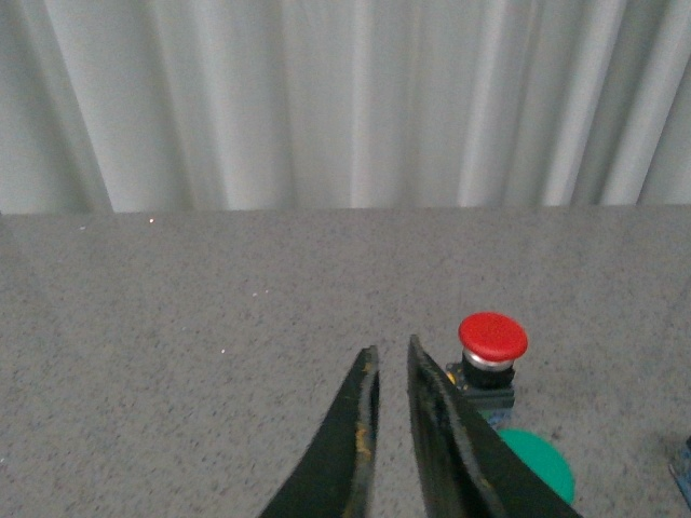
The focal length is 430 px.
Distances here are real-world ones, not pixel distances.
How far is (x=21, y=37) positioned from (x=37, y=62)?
0.027 meters

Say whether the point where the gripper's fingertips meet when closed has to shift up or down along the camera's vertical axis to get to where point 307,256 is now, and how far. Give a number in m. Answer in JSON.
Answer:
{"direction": "up", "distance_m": 0.029}

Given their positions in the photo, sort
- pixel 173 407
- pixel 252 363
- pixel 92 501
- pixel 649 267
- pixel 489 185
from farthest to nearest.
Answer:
pixel 489 185, pixel 649 267, pixel 252 363, pixel 173 407, pixel 92 501

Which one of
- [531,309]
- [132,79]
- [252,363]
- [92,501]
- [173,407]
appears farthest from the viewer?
[132,79]

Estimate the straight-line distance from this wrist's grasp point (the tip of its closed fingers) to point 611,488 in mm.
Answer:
227

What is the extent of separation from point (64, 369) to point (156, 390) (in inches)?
3.24

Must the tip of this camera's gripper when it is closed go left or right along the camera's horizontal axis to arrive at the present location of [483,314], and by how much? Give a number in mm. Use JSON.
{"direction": "right", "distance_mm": 72}

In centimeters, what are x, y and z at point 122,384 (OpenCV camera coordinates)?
(-16.3, 8.8, 31.4)

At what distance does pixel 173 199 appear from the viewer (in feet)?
1.907

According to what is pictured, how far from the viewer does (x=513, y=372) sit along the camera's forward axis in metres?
0.244

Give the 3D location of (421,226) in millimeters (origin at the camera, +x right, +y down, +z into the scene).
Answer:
(95, -49, 537)

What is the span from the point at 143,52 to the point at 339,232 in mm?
306

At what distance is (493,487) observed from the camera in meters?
0.060

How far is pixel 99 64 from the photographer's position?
1.563 feet

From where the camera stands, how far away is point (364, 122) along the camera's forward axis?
1.674 feet

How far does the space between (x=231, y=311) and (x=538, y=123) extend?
43.2 cm

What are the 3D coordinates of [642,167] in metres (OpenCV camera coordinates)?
(0.378, -0.124, 0.542)

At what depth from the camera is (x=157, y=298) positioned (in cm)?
40.9

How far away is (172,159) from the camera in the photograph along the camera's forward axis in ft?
1.826

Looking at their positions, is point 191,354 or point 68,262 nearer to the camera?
point 191,354

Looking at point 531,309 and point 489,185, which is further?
point 489,185

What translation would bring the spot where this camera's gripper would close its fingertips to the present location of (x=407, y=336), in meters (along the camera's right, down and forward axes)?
(0.041, 0.040, 0.255)

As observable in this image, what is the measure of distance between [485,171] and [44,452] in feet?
1.697

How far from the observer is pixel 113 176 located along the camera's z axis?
21.28 inches

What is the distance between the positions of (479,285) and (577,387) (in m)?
0.138

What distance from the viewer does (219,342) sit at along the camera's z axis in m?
0.353

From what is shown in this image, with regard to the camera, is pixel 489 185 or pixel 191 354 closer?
pixel 191 354
